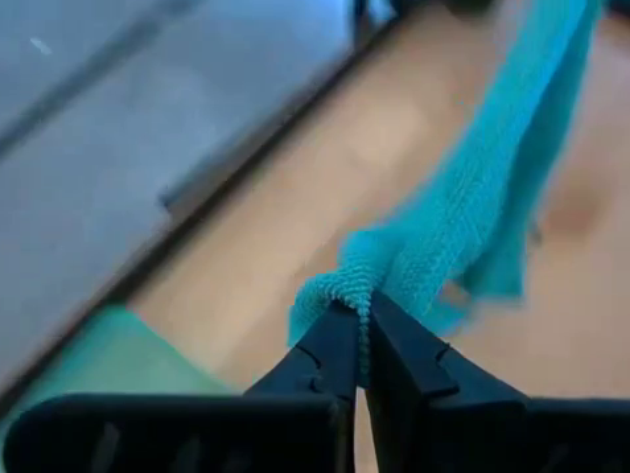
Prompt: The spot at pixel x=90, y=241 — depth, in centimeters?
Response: I'd estimate 138.9 cm.

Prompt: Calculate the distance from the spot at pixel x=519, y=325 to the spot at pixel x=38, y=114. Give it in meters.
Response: About 1.825 m.

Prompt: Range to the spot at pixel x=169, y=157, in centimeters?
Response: About 151.3 cm from the camera.

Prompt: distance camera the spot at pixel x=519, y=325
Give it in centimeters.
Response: 36.5 cm.

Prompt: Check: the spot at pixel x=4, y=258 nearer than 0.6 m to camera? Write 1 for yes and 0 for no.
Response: 0

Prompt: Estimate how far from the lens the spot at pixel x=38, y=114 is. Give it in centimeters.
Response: It's roughly 161.3 cm from the lens.

